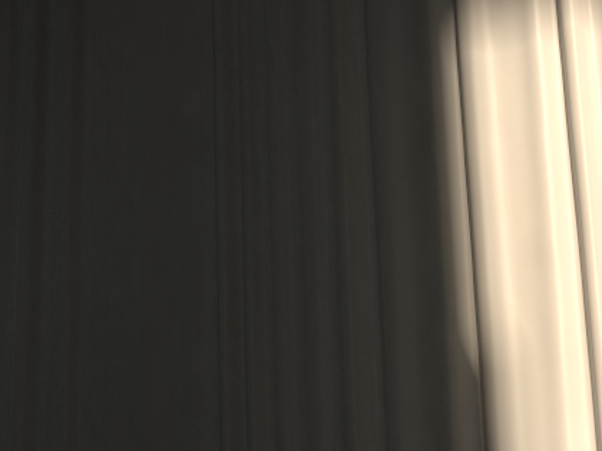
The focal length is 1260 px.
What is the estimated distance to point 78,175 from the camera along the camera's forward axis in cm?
802

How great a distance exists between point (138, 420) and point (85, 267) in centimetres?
109

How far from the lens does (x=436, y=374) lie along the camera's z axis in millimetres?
6459

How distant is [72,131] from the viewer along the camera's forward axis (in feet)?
26.5

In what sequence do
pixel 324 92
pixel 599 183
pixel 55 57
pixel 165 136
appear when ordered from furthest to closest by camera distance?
pixel 55 57 > pixel 165 136 > pixel 324 92 > pixel 599 183

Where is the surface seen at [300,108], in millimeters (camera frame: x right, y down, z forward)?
(0, -668, 7298)

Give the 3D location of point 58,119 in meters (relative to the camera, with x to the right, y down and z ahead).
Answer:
(-1.55, -0.67, 8.26)

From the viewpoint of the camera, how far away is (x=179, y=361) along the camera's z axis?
7.29m

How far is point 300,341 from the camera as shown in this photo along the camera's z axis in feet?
22.8

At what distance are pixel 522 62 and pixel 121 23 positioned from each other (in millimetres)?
2746

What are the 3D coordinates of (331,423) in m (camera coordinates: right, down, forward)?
(0.17, 1.06, 6.72)

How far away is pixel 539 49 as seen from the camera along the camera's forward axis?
6.63m

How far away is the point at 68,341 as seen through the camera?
7680mm

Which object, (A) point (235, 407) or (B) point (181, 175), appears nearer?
(A) point (235, 407)

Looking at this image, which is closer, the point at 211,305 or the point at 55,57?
the point at 211,305

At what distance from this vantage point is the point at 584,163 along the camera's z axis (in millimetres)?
6280

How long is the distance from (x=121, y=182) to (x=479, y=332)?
2569 mm

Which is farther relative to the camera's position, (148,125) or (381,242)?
(148,125)

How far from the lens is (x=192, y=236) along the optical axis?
7450 millimetres

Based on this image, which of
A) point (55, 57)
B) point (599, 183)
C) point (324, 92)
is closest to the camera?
point (599, 183)

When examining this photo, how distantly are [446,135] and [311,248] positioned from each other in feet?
3.18

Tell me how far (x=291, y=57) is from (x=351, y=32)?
1.31 feet

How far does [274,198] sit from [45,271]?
1.74m
